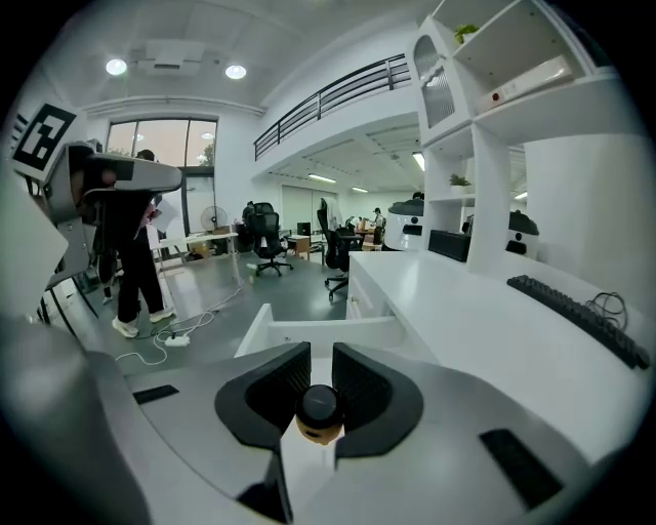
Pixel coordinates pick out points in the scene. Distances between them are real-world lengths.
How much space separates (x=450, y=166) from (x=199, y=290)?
2.878 metres

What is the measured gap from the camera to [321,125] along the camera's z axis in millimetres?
2354

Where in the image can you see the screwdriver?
[320, 412]

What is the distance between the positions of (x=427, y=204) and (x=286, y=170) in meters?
5.198

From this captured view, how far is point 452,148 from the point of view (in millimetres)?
455

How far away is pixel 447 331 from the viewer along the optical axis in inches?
7.02

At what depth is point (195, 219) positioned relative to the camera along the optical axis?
371.3cm

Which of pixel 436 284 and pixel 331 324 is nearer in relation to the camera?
pixel 331 324

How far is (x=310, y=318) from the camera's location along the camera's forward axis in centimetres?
148.4

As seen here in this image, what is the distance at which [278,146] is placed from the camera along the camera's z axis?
327.5cm

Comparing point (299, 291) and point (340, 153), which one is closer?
point (299, 291)

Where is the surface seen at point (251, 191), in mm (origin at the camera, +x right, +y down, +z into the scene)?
(-2439, -2440, 4562)

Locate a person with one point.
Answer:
(127, 256)

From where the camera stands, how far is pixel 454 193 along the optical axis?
18.72 inches

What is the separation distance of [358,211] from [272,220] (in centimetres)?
414.9

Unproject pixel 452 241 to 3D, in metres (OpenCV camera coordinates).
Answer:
(0.498, -0.093, 0.507)

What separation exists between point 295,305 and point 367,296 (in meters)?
1.395

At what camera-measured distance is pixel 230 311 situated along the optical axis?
149.9cm

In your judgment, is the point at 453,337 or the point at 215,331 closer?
the point at 453,337

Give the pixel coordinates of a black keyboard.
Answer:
(580,307)
